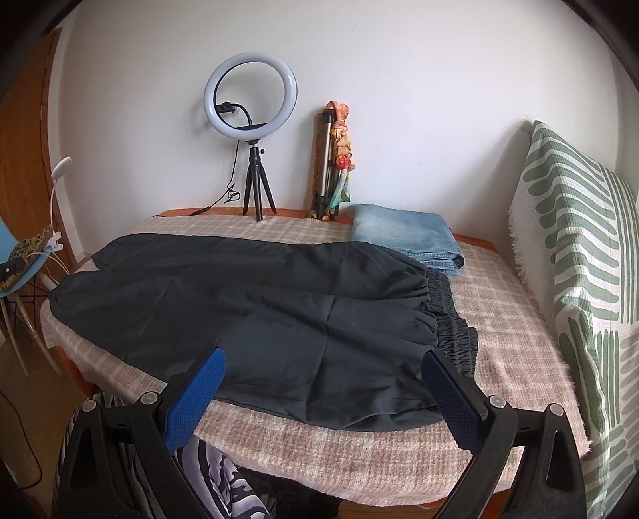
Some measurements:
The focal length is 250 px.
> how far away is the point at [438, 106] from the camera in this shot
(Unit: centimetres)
47.2 centimetres
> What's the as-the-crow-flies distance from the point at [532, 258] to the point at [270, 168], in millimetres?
749 millimetres
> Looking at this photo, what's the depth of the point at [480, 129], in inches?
18.5 inches
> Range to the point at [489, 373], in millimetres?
265 millimetres
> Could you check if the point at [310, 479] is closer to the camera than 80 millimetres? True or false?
False
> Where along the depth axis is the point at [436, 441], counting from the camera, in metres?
0.193 metres
